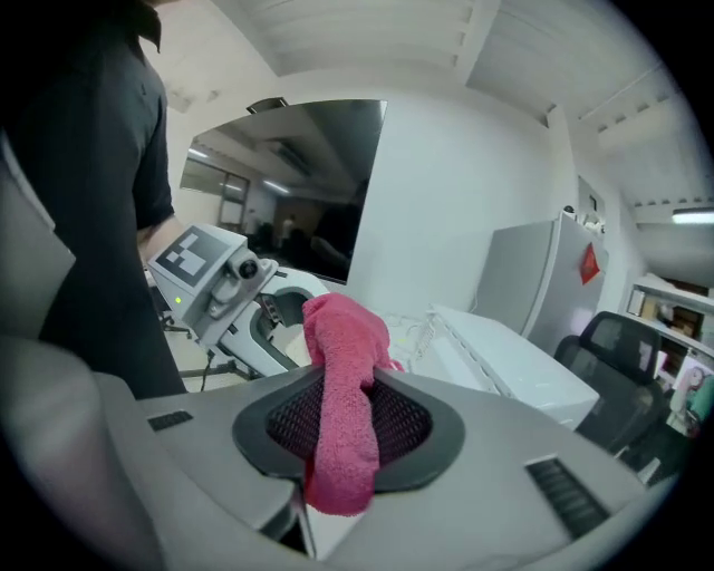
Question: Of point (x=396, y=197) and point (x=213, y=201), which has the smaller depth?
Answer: point (x=213, y=201)

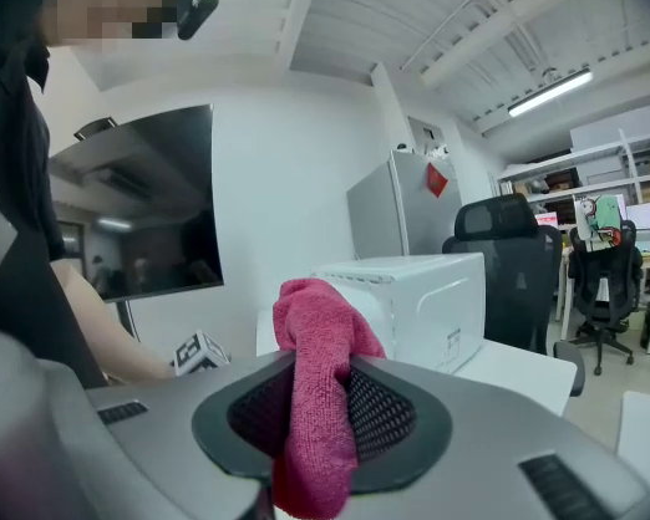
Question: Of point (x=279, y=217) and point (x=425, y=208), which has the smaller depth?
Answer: point (x=425, y=208)

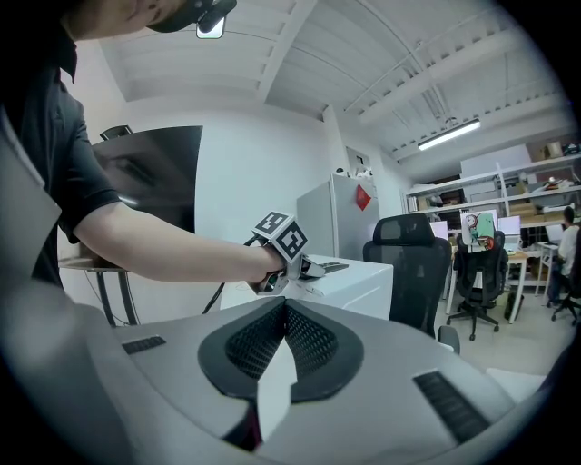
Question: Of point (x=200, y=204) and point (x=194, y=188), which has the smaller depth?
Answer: point (x=194, y=188)

